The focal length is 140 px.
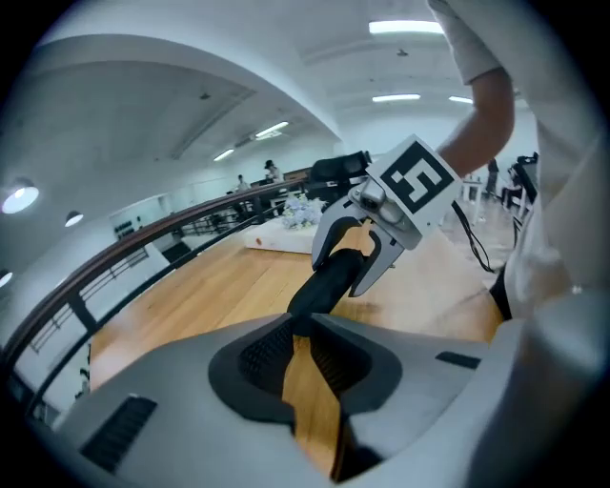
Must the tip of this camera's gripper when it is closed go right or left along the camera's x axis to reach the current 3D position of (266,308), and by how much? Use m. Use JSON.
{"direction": "left", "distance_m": 0.087}

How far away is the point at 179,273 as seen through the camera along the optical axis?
0.497 meters

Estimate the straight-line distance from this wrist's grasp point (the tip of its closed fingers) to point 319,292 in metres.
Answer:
0.062

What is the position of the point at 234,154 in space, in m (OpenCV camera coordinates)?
(-2.804, -3.602, 5.004)

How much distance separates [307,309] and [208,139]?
5812mm

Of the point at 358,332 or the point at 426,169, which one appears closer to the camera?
the point at 358,332

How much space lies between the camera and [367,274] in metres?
0.176

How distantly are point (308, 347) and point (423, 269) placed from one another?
306mm

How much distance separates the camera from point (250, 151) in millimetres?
4881

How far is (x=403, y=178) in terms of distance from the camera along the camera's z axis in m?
0.117

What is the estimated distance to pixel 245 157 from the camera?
5.012m

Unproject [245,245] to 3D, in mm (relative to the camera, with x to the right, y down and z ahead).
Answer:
(-264, 9, 623)

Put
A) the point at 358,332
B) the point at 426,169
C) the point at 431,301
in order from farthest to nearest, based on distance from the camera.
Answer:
the point at 431,301 → the point at 426,169 → the point at 358,332

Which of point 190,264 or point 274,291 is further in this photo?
point 190,264

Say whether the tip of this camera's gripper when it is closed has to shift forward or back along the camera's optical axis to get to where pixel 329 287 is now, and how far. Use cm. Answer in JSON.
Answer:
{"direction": "forward", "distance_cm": 7.0}

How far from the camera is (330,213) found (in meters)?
0.197

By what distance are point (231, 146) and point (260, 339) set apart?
6488 mm

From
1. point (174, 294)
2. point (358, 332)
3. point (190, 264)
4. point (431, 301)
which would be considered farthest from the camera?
point (190, 264)

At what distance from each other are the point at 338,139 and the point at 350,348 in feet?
17.045

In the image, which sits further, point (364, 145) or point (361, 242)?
point (364, 145)

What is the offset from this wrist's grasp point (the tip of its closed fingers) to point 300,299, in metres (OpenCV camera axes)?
(-0.012, 0.012, 0.051)

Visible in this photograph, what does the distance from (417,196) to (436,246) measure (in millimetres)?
373

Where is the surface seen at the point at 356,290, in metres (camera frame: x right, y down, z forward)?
(0.071, 0.063, 0.183)

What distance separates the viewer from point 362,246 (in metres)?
0.434

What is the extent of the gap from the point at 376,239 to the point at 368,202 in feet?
0.162

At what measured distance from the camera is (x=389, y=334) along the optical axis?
0.225ft

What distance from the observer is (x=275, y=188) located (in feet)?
4.382
